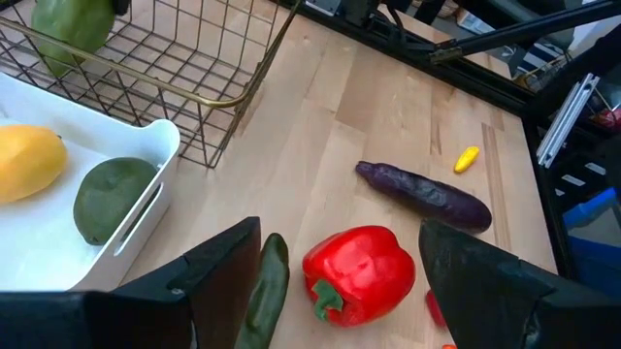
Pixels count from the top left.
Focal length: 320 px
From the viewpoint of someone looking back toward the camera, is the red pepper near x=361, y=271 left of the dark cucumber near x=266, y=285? yes
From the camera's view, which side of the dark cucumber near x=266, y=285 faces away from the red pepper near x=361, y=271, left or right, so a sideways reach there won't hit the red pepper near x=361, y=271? left
